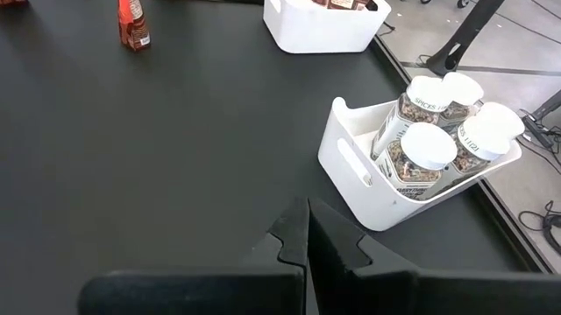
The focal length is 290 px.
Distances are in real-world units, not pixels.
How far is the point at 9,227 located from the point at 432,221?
418mm

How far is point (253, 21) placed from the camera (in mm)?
521

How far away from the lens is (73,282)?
22.3cm

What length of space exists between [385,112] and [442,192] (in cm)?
11.9

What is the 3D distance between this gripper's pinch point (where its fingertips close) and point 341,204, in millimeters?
223

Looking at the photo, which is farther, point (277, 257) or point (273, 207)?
point (273, 207)

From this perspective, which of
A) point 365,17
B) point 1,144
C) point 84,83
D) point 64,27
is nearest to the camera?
point 1,144

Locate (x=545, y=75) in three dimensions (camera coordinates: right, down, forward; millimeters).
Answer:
(2292, -724, 2444)

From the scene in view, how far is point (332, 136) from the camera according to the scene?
0.310 meters

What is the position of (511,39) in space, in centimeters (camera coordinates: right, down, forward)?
(227.9, -118.3, 278.7)

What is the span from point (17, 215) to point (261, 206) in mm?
215

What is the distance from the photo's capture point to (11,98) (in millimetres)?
311

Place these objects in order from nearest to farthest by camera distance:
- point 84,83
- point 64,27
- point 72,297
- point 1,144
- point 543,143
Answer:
point 72,297 < point 1,144 < point 84,83 < point 64,27 < point 543,143

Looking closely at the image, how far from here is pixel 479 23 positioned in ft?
6.254

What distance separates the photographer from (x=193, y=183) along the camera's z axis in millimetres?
298

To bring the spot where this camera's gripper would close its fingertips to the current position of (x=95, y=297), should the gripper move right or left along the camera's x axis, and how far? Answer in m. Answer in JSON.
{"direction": "left", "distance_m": 0.033}

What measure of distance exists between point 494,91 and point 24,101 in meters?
2.622

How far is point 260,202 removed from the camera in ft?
0.991

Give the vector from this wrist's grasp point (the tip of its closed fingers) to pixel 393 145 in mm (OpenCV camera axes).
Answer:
(95, -31, 159)

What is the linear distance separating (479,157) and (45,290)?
384mm

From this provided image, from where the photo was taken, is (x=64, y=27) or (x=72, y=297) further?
(x=64, y=27)

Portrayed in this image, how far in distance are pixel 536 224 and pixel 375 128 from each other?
5.230 ft

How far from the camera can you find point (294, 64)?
1.533ft

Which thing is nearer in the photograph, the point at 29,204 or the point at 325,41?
the point at 29,204

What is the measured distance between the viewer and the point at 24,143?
0.284 metres

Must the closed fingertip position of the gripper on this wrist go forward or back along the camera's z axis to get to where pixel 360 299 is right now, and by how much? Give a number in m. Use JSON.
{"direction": "back", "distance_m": 0.056}

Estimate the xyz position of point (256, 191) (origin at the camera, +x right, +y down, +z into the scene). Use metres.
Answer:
(-0.027, 0.035, 0.309)
